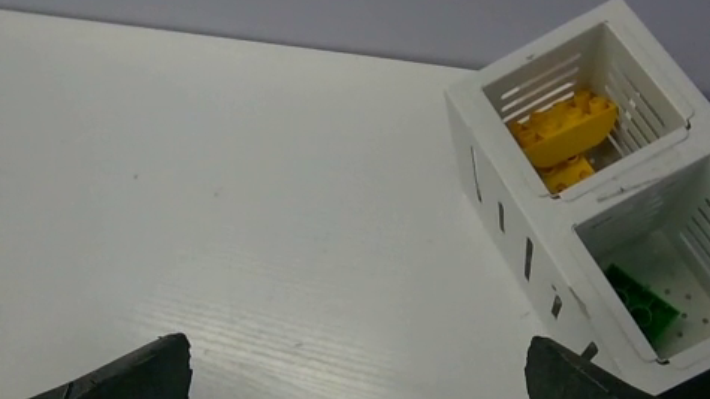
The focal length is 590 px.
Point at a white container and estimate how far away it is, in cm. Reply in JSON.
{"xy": [679, 208], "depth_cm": 33.2}
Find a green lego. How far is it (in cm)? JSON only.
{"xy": [652, 313], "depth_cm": 34.3}
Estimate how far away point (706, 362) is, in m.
0.253
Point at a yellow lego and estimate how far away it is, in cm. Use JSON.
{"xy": [576, 123], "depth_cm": 34.5}
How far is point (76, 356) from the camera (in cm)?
46.7
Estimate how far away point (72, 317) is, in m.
0.478
